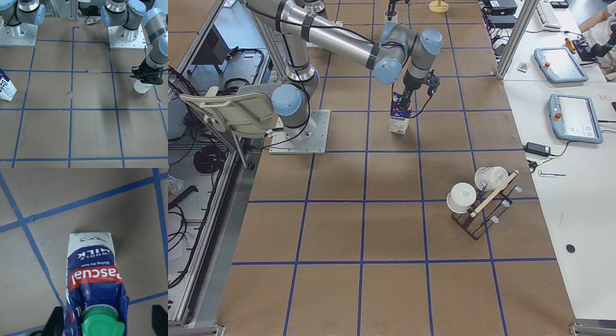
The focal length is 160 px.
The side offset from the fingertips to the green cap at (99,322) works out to 0.3 inches left.
